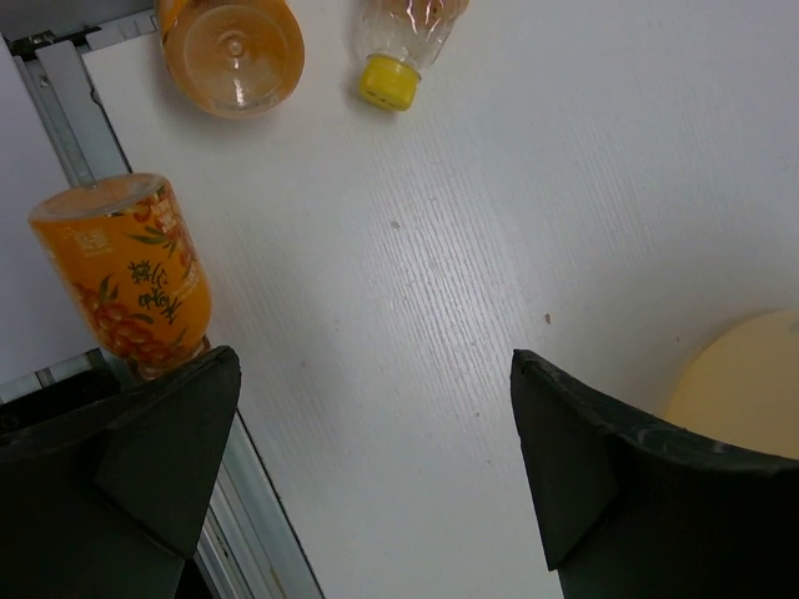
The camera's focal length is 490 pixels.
Is 73 mm of forward travel enough to carry the fingertips beyond the point where they line up with the orange bottle at column 234, row 53? Return a boolean.
false
Compared with the orange bottle at column 234, row 53, which side is the yellow cap at column 390, row 81 on in the image, left or right?
right
If the gripper moves 300 mm straight forward, do its fingertips overshoot the position level with the yellow cap at column 390, row 81? Return a boolean.
true
